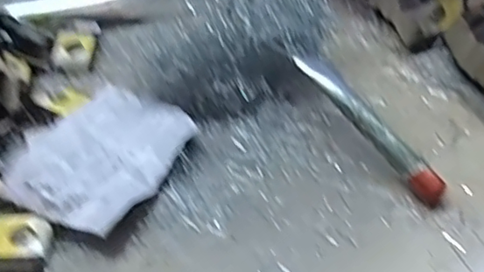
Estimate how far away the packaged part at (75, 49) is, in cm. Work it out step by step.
Edges: (81, 21), (81, 72)
Physical size ≈ 6.9 cm
Size in the image = 72 - 21 = 51 px
Focal length ≈ 590 px
Distance from the camera = focal length * physical size / size in the image = 590 * 6.9 / 51 = 79.8 cm
